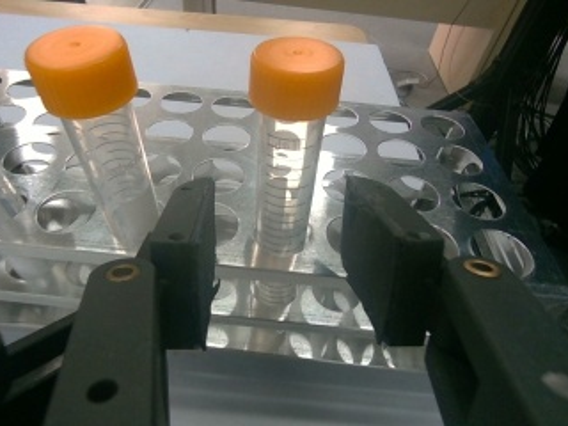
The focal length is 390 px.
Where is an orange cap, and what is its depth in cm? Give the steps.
Pixel: (78, 59)
Endpoints: (35, 85), (129, 58)
Size in the image = √((129 − 35)² + (85 − 58)²) = 98 px
Actual size ≈ 1.9 cm
Distance from the camera = focal length × actual size / size in the image = 390 × 1.9 / 98 = 7.6 cm
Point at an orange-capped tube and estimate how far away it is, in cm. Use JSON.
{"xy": [295, 63], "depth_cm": 8.1}
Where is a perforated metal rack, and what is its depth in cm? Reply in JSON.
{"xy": [416, 148], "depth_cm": 15.8}
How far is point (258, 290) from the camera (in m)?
0.14
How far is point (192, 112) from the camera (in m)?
0.17
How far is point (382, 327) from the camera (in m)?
0.08
